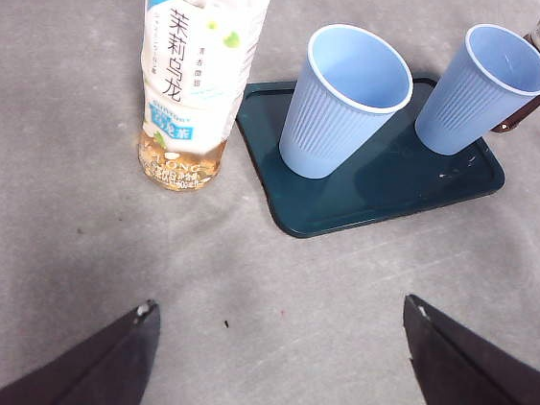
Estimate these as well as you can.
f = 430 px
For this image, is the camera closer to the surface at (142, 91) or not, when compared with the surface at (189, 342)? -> No.
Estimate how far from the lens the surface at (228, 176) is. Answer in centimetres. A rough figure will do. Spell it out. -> Thirty-seven centimetres.
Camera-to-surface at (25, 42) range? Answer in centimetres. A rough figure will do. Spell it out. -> Thirty-eight centimetres.
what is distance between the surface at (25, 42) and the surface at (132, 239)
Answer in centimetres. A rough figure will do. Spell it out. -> Twenty centimetres.
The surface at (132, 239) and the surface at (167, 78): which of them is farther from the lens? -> The surface at (132, 239).
